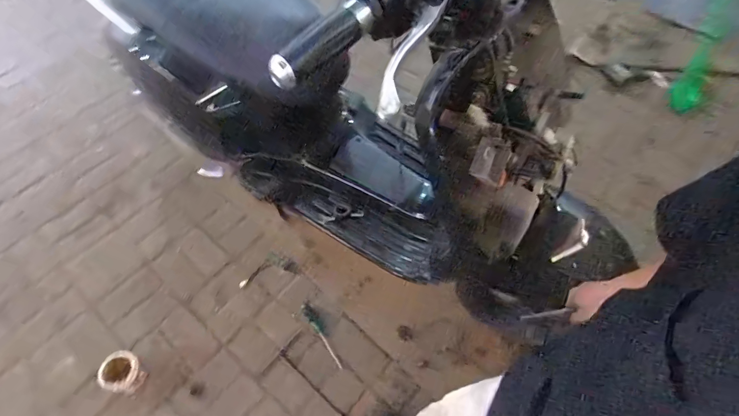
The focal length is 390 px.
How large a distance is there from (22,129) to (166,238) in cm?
109.7

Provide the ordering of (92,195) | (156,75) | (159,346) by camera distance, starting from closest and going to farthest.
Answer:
(156,75) < (159,346) < (92,195)

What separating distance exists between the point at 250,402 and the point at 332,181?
717mm

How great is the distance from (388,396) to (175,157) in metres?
1.243

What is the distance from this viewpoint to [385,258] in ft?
3.306

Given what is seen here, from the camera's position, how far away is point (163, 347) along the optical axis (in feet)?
4.102

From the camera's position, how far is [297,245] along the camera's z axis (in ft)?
4.730

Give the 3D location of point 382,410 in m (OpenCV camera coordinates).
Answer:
(0.038, 0.587, 1.142)

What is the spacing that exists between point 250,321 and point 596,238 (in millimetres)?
1031

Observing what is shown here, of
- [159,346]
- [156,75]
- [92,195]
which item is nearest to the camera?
[156,75]

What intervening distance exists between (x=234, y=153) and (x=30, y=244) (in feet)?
3.381

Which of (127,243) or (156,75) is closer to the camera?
(156,75)

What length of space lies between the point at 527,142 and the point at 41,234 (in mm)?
1738

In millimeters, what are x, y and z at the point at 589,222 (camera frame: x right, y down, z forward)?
(481, 33, 861)

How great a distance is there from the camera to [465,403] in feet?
2.152

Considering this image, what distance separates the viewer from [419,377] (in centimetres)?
119.1

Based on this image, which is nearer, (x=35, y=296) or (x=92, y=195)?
(x=35, y=296)

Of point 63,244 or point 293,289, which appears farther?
point 63,244

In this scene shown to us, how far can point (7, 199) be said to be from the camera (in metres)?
1.616

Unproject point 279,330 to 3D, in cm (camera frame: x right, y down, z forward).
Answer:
(-28.9, 39.5, 126.5)

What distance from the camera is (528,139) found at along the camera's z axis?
0.617m

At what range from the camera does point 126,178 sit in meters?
1.599

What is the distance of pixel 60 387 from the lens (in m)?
1.166
